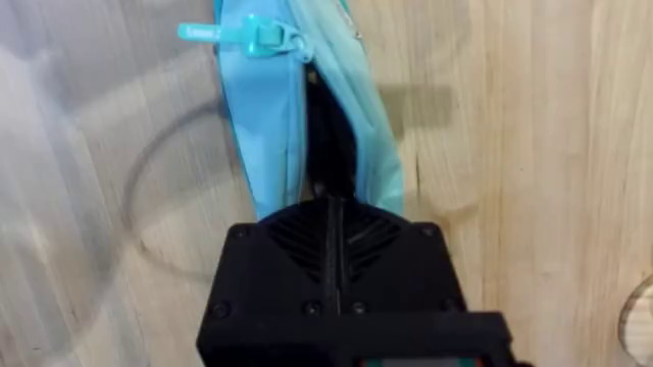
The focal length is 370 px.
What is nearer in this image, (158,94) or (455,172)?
(158,94)

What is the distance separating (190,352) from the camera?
11.78 inches

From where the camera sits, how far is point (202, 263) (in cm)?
28.3

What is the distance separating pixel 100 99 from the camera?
249mm

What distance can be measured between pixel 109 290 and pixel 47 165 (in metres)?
0.100

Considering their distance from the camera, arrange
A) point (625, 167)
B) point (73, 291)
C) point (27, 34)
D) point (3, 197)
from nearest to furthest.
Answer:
point (27, 34) → point (3, 197) → point (73, 291) → point (625, 167)

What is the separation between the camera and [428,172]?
0.284 m

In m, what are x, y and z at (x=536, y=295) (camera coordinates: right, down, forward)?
(0.176, 0.101, 0.320)

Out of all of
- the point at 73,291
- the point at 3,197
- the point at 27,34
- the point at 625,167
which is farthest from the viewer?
the point at 625,167

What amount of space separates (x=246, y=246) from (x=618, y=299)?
352 millimetres

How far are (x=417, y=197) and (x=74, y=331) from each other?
11.13 inches

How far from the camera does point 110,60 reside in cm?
24.4

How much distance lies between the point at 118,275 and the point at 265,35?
0.696ft

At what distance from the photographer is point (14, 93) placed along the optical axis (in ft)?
0.797

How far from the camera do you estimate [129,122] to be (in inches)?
10.01

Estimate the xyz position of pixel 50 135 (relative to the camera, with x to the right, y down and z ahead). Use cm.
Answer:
(-18.9, -2.9, 25.1)

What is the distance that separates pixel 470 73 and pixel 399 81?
2.09 inches

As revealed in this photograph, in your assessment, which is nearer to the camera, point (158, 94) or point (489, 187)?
point (158, 94)

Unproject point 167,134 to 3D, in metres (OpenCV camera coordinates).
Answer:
(-0.113, -0.031, 0.258)

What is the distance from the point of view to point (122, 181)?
26.3cm

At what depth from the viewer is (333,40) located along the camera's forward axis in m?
0.191

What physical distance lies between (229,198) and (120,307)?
4.75 inches

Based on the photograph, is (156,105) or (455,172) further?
(455,172)
